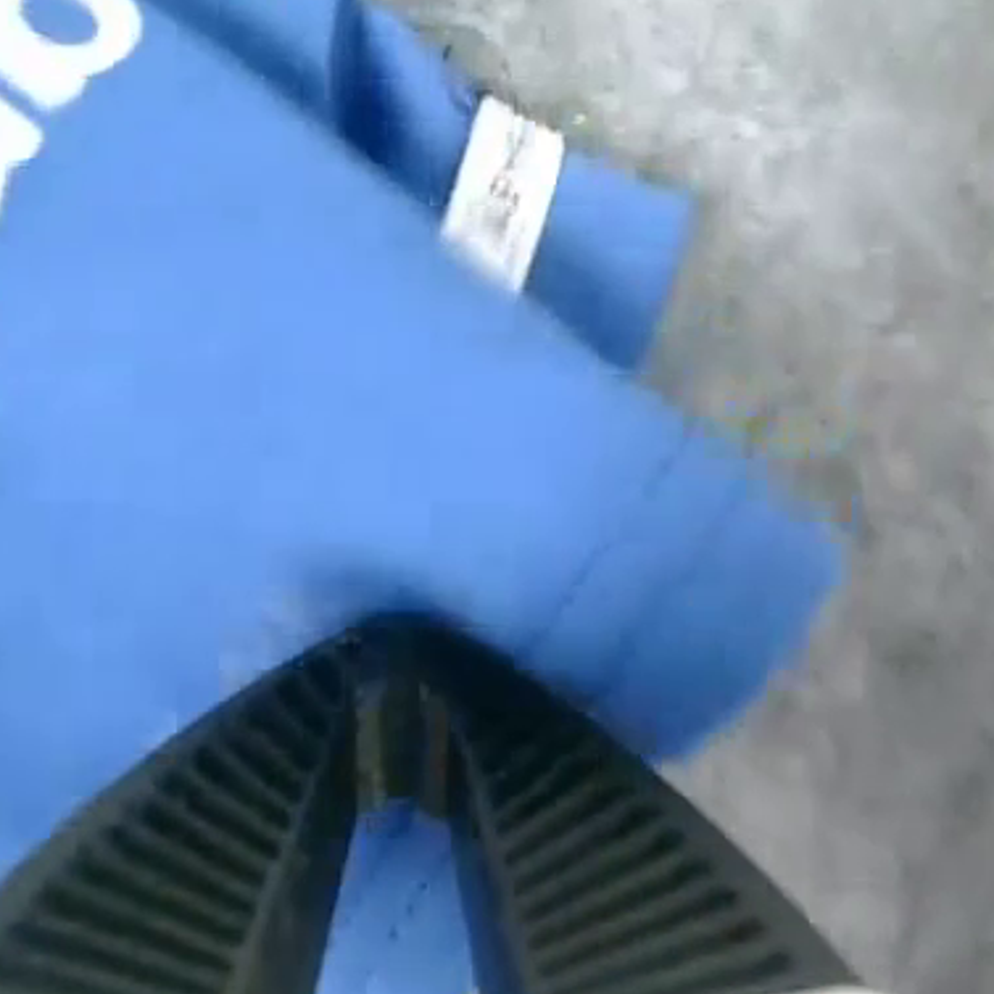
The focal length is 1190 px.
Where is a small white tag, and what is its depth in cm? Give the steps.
Pixel: (510, 167)
Endpoints: (458, 180), (546, 208)
Size in the image = √((546 − 458)² + (208 − 180)²) = 92 px
True size ≈ 1.0 cm
Depth = focal length × true size / size in the image = 1190 × 1.0 / 92 = 12.9 cm
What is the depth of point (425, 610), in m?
0.127
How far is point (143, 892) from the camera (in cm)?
8.9
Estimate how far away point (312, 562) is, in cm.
12.6
